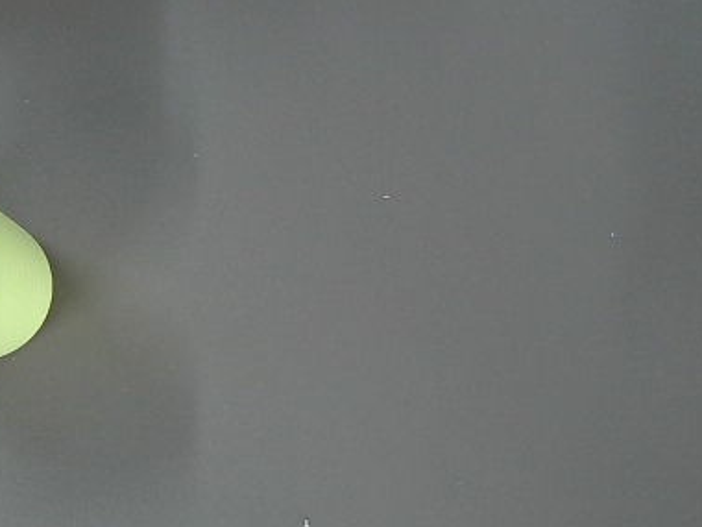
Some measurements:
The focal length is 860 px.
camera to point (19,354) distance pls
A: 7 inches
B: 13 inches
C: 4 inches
B
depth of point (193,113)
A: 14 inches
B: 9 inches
A
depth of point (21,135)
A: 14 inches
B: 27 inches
A
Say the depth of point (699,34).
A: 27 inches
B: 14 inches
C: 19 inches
B
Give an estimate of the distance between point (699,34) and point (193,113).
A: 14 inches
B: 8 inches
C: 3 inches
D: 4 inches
B
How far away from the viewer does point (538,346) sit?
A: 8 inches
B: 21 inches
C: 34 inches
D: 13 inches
D
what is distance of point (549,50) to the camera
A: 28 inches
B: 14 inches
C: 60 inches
B
